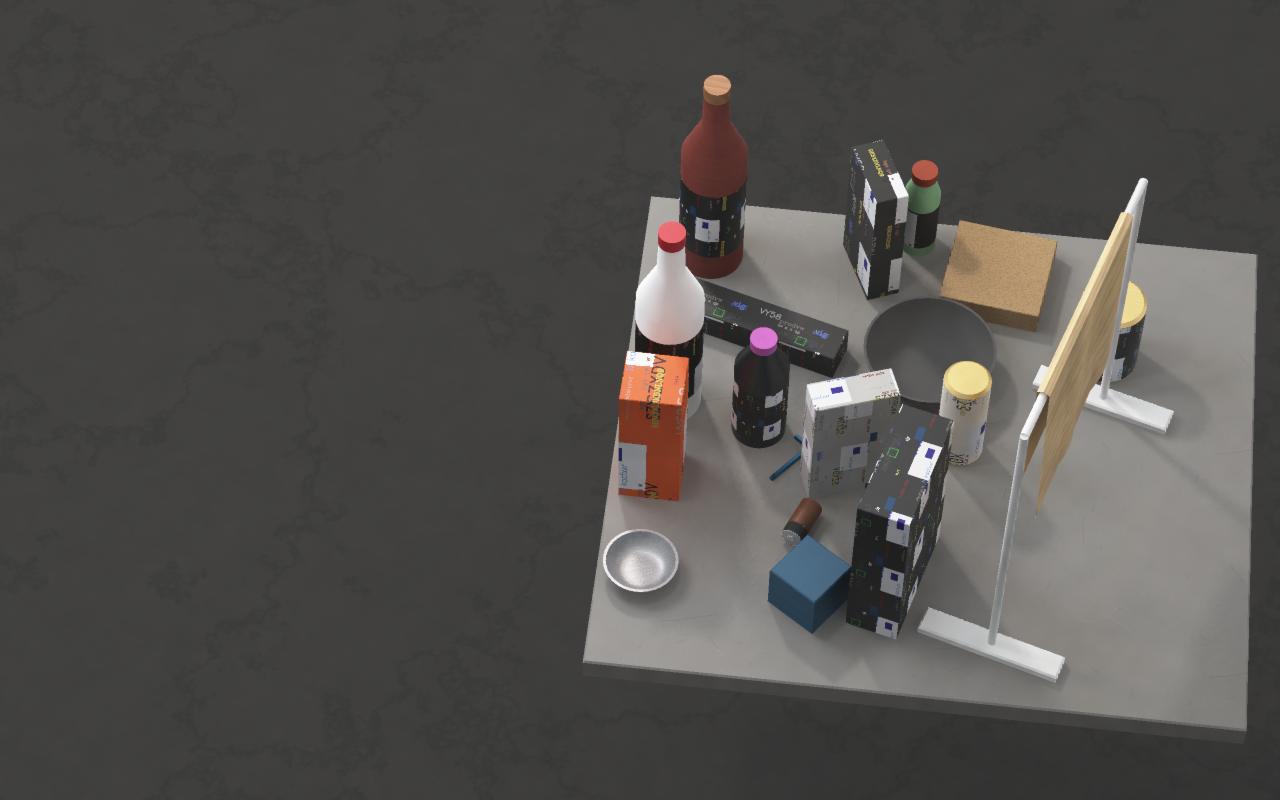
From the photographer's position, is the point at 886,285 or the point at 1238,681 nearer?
the point at 1238,681

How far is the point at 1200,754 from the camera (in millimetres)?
4758

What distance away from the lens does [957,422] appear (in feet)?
13.506

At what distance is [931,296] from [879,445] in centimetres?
24.6

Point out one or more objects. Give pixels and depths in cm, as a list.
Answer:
- box (789,326): 425.4 cm
- bottle (760,391): 411.0 cm

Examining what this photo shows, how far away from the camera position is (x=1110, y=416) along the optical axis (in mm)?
4228

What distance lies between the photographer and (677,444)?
406.4cm

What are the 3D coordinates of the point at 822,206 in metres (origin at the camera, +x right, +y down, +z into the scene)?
(0.259, -0.275, 5.283)

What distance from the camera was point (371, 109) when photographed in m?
5.381

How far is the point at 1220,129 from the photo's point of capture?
5.374 metres

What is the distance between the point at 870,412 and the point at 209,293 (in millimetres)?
1427

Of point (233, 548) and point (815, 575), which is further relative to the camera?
point (233, 548)

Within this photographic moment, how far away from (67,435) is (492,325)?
1.976 ft

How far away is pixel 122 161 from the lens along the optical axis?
531.9cm

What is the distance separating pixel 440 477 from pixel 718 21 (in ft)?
2.978

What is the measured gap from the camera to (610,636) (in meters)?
4.048

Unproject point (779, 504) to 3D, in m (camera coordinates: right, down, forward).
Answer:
(0.156, 0.117, 4.153)

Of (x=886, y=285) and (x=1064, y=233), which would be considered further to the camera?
(x=1064, y=233)
